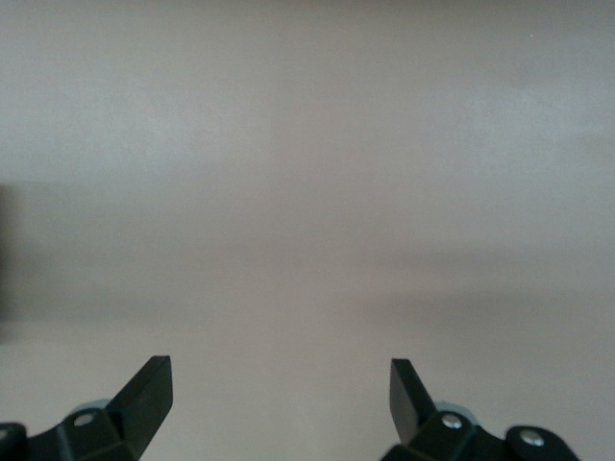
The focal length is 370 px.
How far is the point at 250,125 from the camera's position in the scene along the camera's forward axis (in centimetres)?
53.1

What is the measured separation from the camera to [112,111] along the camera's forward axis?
1.731ft

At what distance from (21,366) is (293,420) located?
1.443 feet

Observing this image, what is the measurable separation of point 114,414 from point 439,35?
22.57 inches

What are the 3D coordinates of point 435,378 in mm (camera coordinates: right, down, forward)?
(200, 234, 588)

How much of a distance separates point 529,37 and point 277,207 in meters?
0.43

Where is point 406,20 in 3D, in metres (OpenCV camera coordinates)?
(0.134, -0.293, 0.511)

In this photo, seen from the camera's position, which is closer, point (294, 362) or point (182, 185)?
point (182, 185)

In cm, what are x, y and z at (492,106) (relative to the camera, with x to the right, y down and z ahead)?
(26.1, -18.0, 52.9)

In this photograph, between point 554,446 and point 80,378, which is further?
point 80,378

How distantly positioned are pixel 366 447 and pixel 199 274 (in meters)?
0.39

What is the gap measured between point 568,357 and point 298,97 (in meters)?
0.58

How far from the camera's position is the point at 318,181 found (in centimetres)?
54.3

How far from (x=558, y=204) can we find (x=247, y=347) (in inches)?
20.44

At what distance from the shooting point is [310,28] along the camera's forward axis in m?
0.51

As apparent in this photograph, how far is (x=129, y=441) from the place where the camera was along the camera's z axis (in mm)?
117

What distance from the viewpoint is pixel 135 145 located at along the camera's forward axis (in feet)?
1.75

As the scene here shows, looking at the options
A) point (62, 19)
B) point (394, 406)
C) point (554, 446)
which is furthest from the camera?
point (62, 19)

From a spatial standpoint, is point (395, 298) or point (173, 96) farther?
point (395, 298)

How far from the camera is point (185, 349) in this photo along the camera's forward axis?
1.903ft

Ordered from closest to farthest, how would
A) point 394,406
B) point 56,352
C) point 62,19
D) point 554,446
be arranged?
point 554,446, point 394,406, point 62,19, point 56,352

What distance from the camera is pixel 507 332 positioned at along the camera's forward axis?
0.58m

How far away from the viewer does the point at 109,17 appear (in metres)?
0.51
